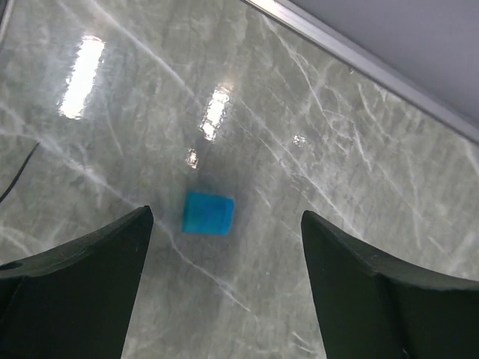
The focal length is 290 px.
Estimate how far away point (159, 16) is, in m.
0.169
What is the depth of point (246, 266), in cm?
22.3
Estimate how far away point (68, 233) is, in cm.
18.1
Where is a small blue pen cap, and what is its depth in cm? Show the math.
Location: (208, 213)
Edges: (183, 212), (233, 216)
Apparent size = √((233 − 183)² + (216 − 212)²) = 50 px
True size ≈ 3.3 cm
Distance = focal length × true size / apparent size = 290 × 3.3 / 50 = 19.1 cm
